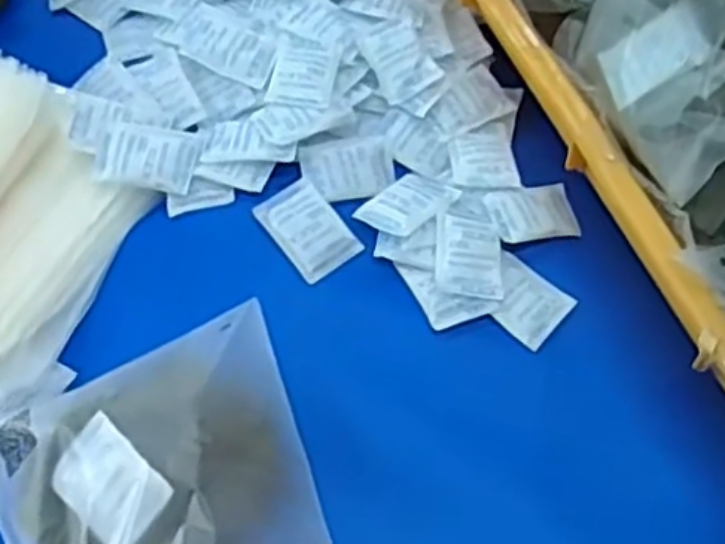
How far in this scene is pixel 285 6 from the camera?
487mm

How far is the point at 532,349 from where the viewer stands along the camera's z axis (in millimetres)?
386

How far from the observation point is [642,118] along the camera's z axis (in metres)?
0.37

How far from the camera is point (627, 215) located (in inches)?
14.66

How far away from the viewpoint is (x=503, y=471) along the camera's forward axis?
36.4cm

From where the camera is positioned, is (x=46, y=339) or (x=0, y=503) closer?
(x=0, y=503)

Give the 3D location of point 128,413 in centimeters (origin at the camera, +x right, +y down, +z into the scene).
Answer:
(-8.6, 5.4, 32.2)

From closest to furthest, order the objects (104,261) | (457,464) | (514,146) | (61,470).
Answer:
1. (61,470)
2. (457,464)
3. (104,261)
4. (514,146)

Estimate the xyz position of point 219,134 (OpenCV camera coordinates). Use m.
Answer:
(-0.071, -0.068, 0.444)

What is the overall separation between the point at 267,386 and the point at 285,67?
0.598ft

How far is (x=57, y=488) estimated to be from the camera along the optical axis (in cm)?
31.3

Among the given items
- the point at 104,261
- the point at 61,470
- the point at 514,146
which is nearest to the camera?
the point at 61,470

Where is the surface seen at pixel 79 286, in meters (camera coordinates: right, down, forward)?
(-0.128, 0.008, 0.404)

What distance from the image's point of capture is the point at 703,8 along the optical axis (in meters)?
0.36

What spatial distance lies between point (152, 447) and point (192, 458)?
0.049 ft

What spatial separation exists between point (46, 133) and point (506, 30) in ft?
0.75

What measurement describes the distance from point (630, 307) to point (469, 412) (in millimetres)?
92

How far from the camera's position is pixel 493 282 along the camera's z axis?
39.8cm

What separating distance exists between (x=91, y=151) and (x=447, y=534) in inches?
9.90

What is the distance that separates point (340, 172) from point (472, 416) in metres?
0.14

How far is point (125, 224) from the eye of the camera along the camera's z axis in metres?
0.42

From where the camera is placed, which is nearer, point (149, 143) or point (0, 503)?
point (0, 503)

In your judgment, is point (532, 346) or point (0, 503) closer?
point (0, 503)
